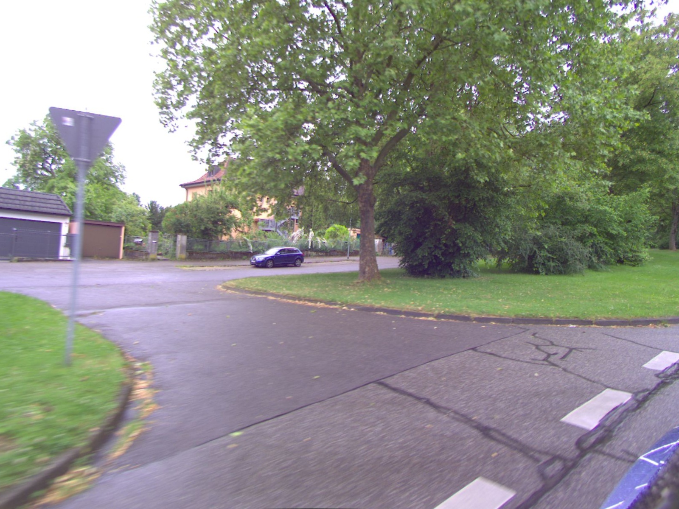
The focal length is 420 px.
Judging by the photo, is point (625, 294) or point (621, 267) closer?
point (625, 294)

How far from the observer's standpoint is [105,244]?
28.6 meters

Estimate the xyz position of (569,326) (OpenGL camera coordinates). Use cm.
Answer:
(453, -138, -863)

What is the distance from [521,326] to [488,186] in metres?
11.2

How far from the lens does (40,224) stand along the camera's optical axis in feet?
89.7

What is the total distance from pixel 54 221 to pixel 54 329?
85.2 feet

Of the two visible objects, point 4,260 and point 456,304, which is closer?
point 456,304

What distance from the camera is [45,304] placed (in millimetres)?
10040

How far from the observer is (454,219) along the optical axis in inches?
760

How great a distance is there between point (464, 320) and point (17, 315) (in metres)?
9.34

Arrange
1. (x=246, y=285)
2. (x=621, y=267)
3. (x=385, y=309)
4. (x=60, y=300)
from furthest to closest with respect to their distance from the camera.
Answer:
(x=621, y=267), (x=246, y=285), (x=60, y=300), (x=385, y=309)

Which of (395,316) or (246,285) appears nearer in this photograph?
(395,316)

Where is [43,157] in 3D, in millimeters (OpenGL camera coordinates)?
(-34935, 10986, -47532)

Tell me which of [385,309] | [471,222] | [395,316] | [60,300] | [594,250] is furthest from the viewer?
[594,250]

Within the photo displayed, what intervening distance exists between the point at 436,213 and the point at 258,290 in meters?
7.99

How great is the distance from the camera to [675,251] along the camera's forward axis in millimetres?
42895

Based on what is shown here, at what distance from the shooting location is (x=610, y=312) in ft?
30.8

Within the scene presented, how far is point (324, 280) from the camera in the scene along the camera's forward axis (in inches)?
671

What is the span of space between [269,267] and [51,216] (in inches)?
601

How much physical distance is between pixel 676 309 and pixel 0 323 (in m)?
14.2

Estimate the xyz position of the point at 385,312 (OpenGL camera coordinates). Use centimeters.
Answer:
(110, -135, -1031)

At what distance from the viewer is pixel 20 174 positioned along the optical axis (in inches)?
1812

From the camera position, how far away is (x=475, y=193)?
55.1 ft
